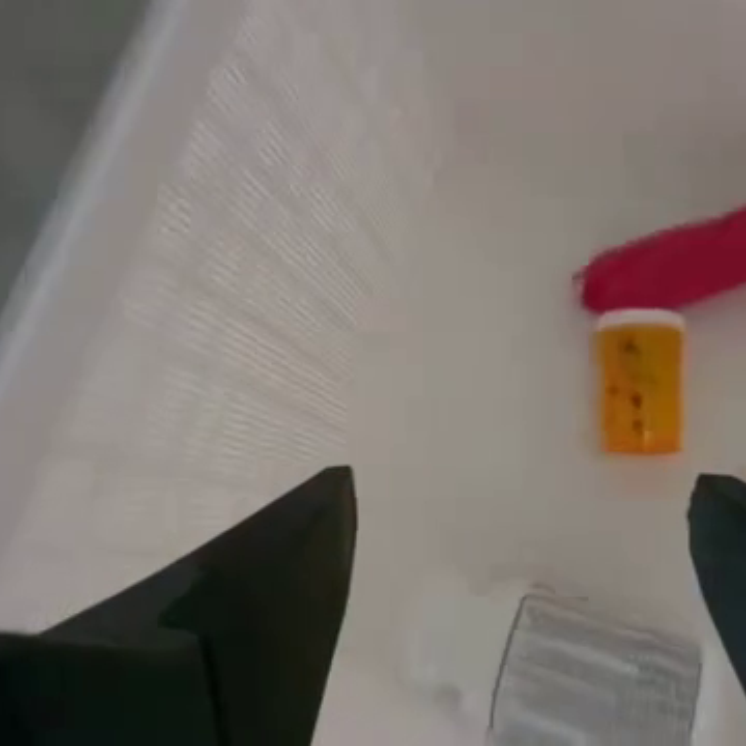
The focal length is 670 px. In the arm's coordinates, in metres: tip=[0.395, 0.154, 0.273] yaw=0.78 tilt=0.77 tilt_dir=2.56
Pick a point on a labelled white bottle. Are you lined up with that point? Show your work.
Labelled white bottle: pixel (570, 653)
Where the gripper would land if it went straight down: (583, 613)
Error right in the image: about -0.007 m
Error up in the image: about -0.018 m
Image right, in the arm's axes = (cos(yaw), sin(yaw)) = (cos(0.78), sin(0.78)) = (0.711, 0.703)
Image up, in the arm's axes = (-sin(yaw), cos(yaw)) = (-0.703, 0.711)
Move = error right * image right + error up * image up = -0.007 * (0.711, 0.703) + (-0.018) * (-0.703, 0.711) = (0.008, -0.018) m
Goal = tip + move = (0.395, 0.154) + (0.008, -0.018) = (0.403, 0.136) m
Distance to move = sqrt(0.008^2 + (-0.018)^2) = 0.01970 m
Lined up (within 0.02 m)? 0.01970 < 0.02, so yes
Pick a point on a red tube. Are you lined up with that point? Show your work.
Red tube: pixel (693, 253)
Where the gripper would land if it went straight down: (583, 613)
Error right in the image: about 0.070 m
Error up in the image: about 0.174 m
Image right, in the arm's axes = (cos(yaw), sin(yaw)) = (cos(0.78), sin(0.78)) = (0.711, 0.703)
Image up, in the arm's axes = (-sin(yaw), cos(yaw)) = (-0.703, 0.711)
Move = error right * image right + error up * image up = 0.070 * (0.711, 0.703) + 0.174 * (-0.703, 0.711) = (-0.073, 0.173) m
Goal = tip + move = (0.395, 0.154) + (-0.073, 0.173) = (0.322, 0.327) m
Distance to move = sqrt((-0.073)^2 + 0.173^2) = 0.188 m
Lined up (within 0.02 m)? 0.188 >= 0.02, so no
